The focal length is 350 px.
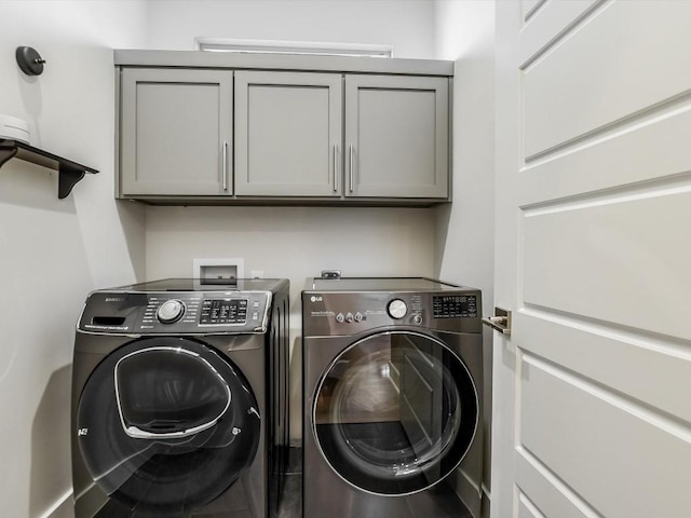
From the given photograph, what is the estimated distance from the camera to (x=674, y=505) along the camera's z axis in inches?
22.8

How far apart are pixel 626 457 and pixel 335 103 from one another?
1.71 meters

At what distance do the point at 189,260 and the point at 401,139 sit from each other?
4.59 feet

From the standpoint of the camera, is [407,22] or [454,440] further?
[407,22]

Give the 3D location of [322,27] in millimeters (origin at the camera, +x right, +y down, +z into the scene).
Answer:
(-141, -1405, 2143)

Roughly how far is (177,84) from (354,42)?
108 centimetres

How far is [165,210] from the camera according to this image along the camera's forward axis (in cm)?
210

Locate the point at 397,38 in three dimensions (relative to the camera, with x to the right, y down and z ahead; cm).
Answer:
(32, -136, 217)

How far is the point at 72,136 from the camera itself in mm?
1446

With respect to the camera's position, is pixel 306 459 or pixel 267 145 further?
pixel 267 145

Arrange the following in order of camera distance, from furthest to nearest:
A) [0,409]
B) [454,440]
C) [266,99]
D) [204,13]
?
1. [204,13]
2. [266,99]
3. [454,440]
4. [0,409]

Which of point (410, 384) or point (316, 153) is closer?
point (410, 384)

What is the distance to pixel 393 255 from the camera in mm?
2189

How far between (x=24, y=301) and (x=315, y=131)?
136 centimetres

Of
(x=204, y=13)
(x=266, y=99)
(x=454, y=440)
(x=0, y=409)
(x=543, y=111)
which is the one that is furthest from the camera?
(x=204, y=13)

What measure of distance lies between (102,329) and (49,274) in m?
0.31

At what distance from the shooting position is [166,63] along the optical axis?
1.72 meters

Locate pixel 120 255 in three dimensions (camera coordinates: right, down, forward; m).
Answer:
(-1.15, -0.02, 1.80)

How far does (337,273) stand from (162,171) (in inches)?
42.4

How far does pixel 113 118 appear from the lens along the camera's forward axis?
1723 mm

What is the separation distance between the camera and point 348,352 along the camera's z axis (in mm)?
1362

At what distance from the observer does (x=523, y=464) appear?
39.6 inches

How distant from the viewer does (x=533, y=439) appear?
0.96 metres
